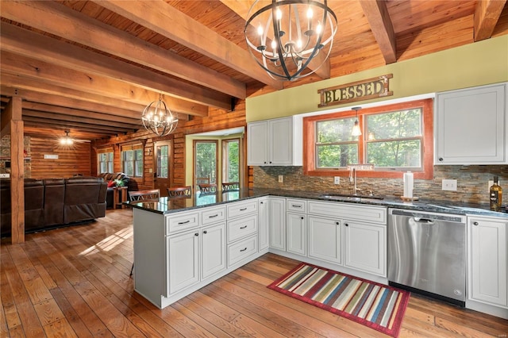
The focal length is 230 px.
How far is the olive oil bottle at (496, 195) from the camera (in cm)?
222.1
